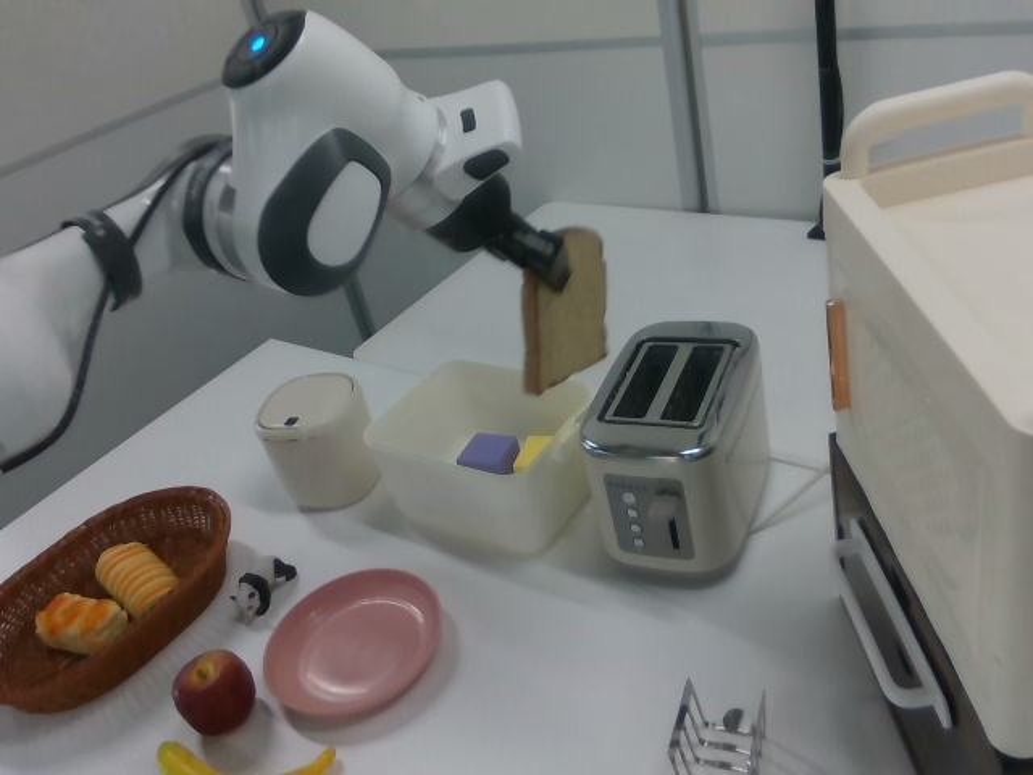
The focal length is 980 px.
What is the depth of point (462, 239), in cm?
77.8
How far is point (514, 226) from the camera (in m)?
0.792
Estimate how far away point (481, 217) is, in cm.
76.6
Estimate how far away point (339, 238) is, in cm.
64.8
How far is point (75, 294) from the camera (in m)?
0.639
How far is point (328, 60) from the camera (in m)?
0.625
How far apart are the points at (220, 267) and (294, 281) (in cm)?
7.8
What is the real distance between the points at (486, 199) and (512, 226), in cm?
3.8
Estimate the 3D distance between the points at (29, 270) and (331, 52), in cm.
23.0
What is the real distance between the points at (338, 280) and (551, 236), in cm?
20.2
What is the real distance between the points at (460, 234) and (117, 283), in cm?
25.6
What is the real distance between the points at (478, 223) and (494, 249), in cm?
4.9
